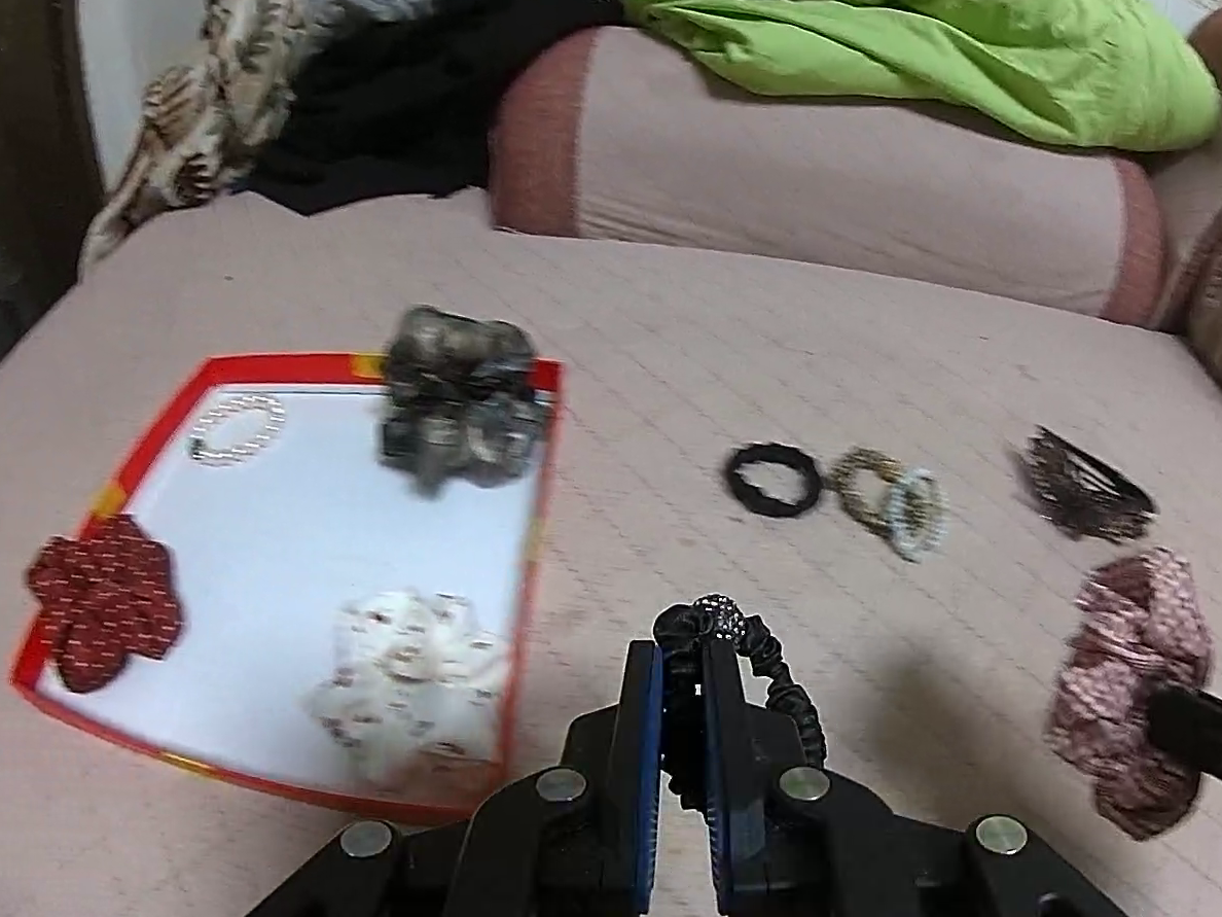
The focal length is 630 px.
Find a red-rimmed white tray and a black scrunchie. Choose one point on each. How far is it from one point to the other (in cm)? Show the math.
Red-rimmed white tray: pixel (302, 529), depth ~ 28.4 cm
Black scrunchie: pixel (748, 455), depth ~ 36.7 cm
Gap in the image plane ~ 23.7 cm
Depth gap = 36.7 - 28.4 = 8.3 cm
Distance = sqrt(gap in the image plane**2 + depth gap**2) = sqrt(23.7**2 + 8.3**2) = 25.1 cm
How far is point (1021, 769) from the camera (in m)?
0.24
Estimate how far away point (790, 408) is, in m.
0.41
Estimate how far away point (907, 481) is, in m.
0.36
